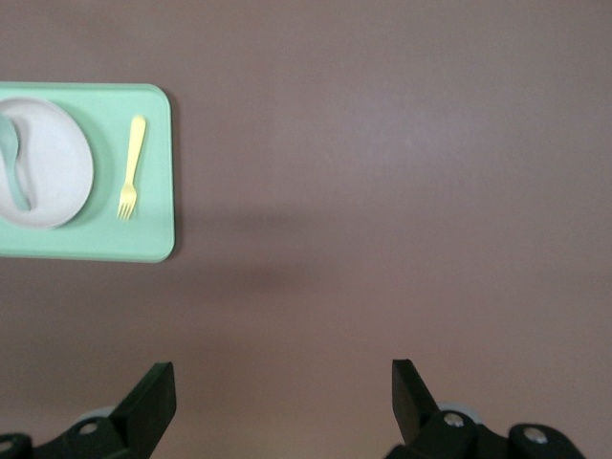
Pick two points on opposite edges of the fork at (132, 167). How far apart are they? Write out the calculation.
True size ≈ 16.2 cm
Edge pixels: (125, 219), (140, 115)
Size in the image = sqrt((140 - 125)^2 + (219 - 115)^2) = 105 px
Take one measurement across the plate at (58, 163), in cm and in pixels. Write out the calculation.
True size ≈ 19.6 cm
Edge pixels: (46, 100), (46, 229)
Size in the image = 229 - 100 = 129 px
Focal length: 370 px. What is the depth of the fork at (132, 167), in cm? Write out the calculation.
Depth = focal length * true size / size in the image = 370 * 16.2 / 105 = 57.1 cm
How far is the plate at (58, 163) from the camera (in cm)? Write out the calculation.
Depth = focal length * true size / size in the image = 370 * 19.6 / 129 = 56.2 cm
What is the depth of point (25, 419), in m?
0.660
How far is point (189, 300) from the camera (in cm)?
59.8
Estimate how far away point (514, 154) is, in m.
0.525
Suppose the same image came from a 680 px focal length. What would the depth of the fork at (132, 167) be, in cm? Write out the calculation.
Depth = focal length * true size / size in the image = 680 * 16.2 / 105 = 104.9 cm
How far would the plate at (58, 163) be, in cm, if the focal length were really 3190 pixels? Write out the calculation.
Depth = focal length * true size / size in the image = 3190 * 19.6 / 129 = 484.7 cm
